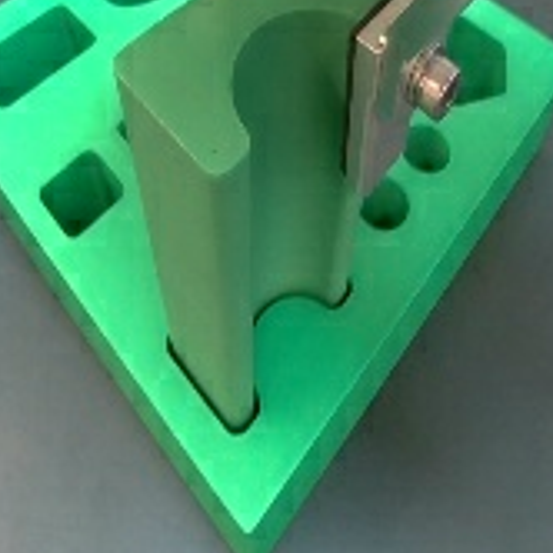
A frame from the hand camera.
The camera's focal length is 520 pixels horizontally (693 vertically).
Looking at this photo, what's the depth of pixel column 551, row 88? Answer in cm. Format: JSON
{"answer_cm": 24.0}
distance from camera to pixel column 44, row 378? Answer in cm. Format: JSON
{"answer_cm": 23.0}
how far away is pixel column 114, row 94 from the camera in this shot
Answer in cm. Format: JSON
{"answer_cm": 23.4}
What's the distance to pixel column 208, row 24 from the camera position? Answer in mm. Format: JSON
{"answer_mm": 112}
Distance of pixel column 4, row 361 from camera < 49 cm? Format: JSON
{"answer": true}
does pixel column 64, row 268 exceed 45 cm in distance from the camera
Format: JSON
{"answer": false}
